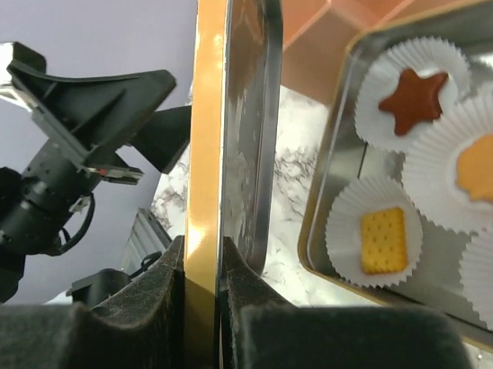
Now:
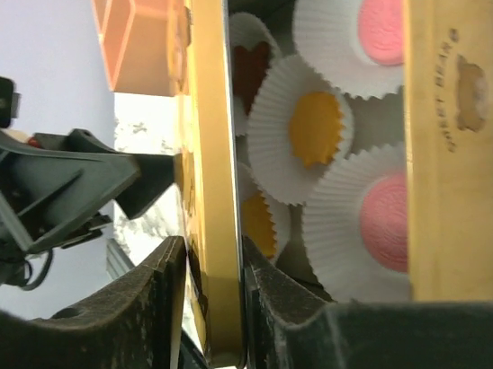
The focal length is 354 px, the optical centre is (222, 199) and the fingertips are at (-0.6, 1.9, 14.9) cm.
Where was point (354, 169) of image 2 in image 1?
out of view
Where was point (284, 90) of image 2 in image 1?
[468, 123]
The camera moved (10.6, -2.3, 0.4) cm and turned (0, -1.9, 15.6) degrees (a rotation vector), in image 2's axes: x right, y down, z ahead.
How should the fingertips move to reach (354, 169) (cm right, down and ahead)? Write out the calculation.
Same point in image 1: out of view, so can't triangulate
Estimated depth: about 16.6 cm
Right of the camera = (x - centre x) * depth / focal length = (354 - 222) * 16.6 / 354 = 6.2 cm
Down from the camera = (y - centre y) * depth / focal length = (169 - 199) * 16.6 / 354 = -1.4 cm
From the fingertips = (right, down, depth) - fingertips = (6.2, -1.4, 16.6) - (-0.6, 1.9, 14.9) = (6.8, -3.3, 1.7) cm
Is that point where the fingertips would close? no
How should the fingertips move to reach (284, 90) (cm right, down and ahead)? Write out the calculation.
Same point in image 1: (468, 123)
Lens distortion: small
With the camera's turn undone = (468, 123) rotated by (0, 1.9, -15.6) degrees = (455, 55)
Shift in x = 455 - 284 = 171 px
Pixels from centre = 455 - 222 = 233 px
Depth = (focal length * move right - pixels from centre * move ahead) / shift = (354 * 10.6 - 233 * 0.4) / 171 = (3752.4 - 93.2) / 171 = 3659.2 / 171 = 21.4 cm
Right of the camera = (x - centre x) * depth / focal length = (284 - 222) * 21.4 / 354 = 3.7 cm
Down from the camera = (y - centre y) * depth / focal length = (90 - 199) * 21.4 / 354 = -6.6 cm
From the fingertips = (right, down, depth) - fingertips = (3.7, -6.6, 21.4) - (-0.6, 1.9, 14.9) = (4.3, -8.5, 6.5) cm
Is that point where the fingertips would close? no
